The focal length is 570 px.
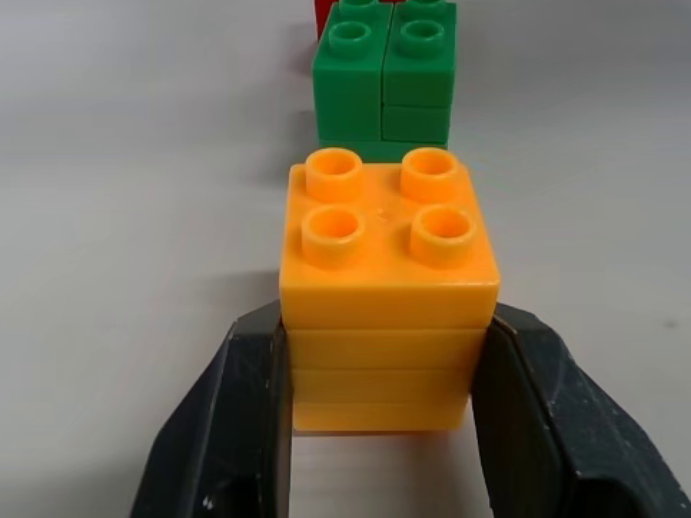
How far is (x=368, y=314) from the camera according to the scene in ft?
0.268

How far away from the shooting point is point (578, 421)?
66 mm

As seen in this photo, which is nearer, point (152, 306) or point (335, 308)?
point (335, 308)

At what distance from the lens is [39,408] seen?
10.0 centimetres

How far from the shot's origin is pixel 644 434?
0.065m

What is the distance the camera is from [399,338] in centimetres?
8.5

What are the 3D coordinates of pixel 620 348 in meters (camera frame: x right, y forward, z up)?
(0.047, 0.098, -0.015)

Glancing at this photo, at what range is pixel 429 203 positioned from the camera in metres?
0.093

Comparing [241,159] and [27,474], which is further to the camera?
[241,159]

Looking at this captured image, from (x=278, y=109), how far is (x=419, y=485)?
113mm

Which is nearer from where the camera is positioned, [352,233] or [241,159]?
[352,233]

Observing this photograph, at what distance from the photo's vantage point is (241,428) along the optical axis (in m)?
0.067

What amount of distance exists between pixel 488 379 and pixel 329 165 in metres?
0.044

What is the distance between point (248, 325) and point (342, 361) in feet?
0.054

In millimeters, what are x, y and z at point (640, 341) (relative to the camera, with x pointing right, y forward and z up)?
(52, 100, -14)

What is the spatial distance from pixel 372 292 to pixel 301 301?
0.41 inches

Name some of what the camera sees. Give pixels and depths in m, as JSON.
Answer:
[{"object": "orange-yellow cube", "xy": [389, 288], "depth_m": 0.078}]

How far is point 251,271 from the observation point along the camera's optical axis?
118 millimetres
